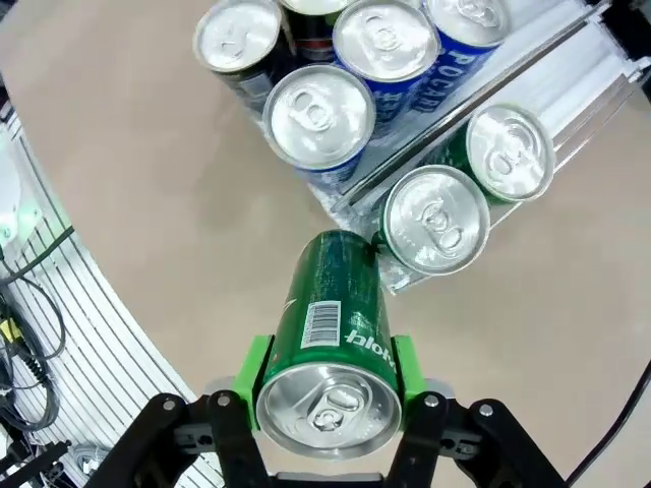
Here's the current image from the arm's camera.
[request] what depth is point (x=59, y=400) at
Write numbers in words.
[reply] Fifty-one centimetres.
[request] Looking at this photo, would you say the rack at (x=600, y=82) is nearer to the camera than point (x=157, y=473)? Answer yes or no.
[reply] No.
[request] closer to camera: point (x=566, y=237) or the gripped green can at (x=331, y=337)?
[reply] The gripped green can at (x=331, y=337).
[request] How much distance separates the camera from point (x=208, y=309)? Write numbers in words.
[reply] Thirty-three centimetres.
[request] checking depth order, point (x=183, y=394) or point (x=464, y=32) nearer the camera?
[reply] Point (x=464, y=32).
